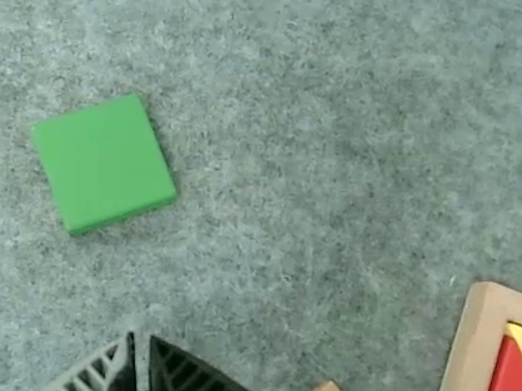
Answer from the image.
teleop here, will the green square fit between the pads at 1.5 centimetres open? Yes or no?
no

What's the distance from my viewpoint to the green square? Tell me briefly.
The green square lies at roughly 17.3 centimetres from the camera.

